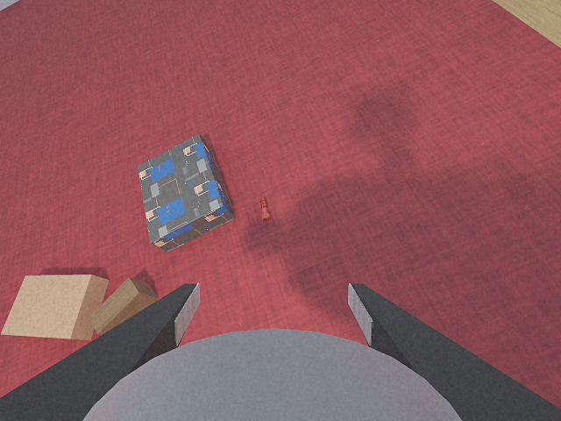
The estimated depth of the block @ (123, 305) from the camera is 28 centimetres.
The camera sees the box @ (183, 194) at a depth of 32 centimetres.
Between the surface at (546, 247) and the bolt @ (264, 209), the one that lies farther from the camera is the bolt @ (264, 209).
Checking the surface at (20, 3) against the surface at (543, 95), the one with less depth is the surface at (543, 95).
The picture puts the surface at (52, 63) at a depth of 62 centimetres.
